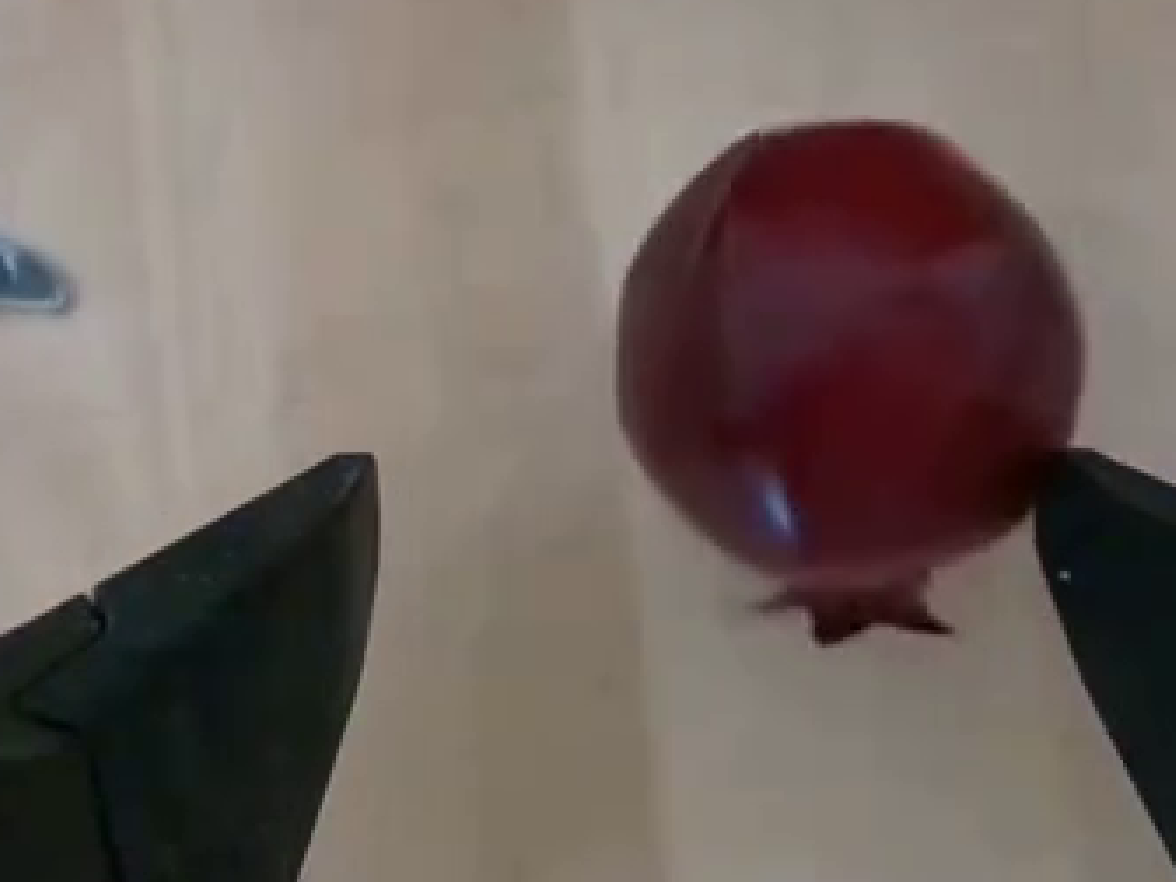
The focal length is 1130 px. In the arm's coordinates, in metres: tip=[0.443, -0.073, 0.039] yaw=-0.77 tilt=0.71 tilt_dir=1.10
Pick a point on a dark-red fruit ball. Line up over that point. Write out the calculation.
Dark-red fruit ball: at (845, 355)
Spot straight below the gripper: (708, 495)
Error right in the picture ≈ 0.014 m
Error up in the picture ≈ 0.012 m
Picture right, in the arm's axes = (cos(yaw), sin(yaw)) = (cos(-0.77), sin(-0.77)) = (0.718, -0.696)
Picture up, in the arm's axes = (-sin(yaw), cos(yaw)) = (0.696, 0.718)
Move = error right × picture right + error up × picture up = 0.014 × (0.718, -0.696) + 0.012 × (0.696, 0.718) = (0.018, -0.001) m
Target = tip + move = (0.443, -0.073) + (0.018, -0.001) = (0.461, -0.074) m
Distance to move = √(0.018² + (-0.001)²) = 0.018 m
Lined up before the move (within 0.02 m)? 0.018 < 0.02, so yes
